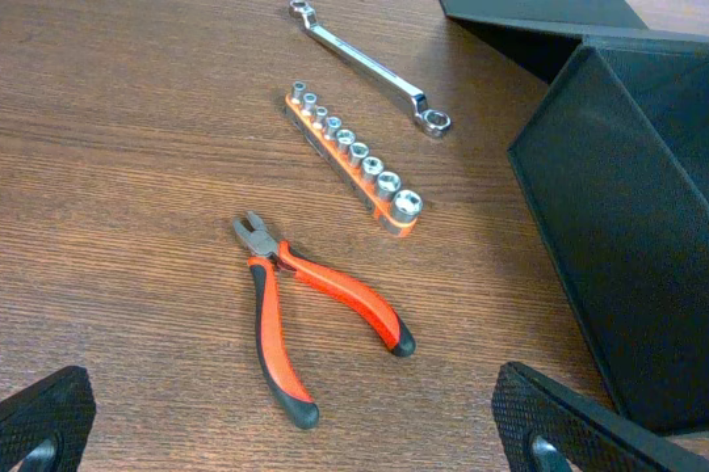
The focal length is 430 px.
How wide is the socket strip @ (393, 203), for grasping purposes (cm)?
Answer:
2.2cm
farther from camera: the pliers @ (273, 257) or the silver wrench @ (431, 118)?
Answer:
the silver wrench
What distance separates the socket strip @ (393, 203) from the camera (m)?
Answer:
0.231m
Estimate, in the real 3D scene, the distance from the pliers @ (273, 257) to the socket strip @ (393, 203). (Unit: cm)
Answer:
7.1cm
